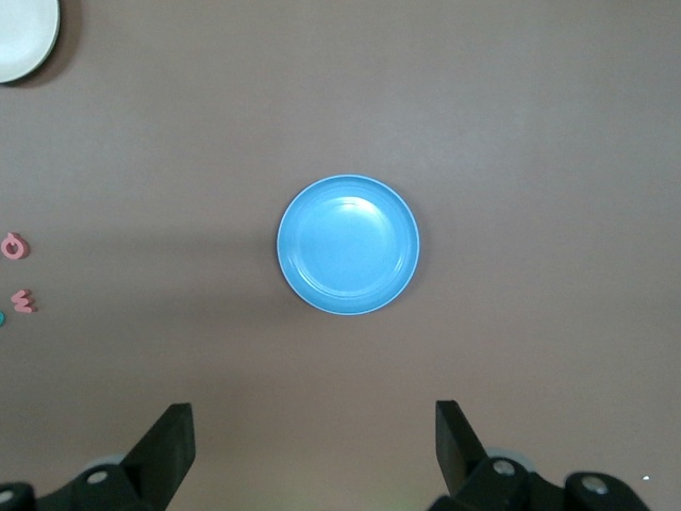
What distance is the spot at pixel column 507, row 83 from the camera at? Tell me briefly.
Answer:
Approximately 55.3 centimetres.
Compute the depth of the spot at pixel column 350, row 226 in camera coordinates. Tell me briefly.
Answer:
58.5 centimetres.
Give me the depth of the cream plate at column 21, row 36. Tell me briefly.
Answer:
55.0 centimetres or so.
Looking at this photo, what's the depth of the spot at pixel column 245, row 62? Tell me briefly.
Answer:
Its depth is about 55.5 centimetres.
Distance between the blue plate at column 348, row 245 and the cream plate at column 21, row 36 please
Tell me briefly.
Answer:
52.2 centimetres
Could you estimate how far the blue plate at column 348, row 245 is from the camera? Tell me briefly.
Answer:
I'd estimate 58.9 centimetres.
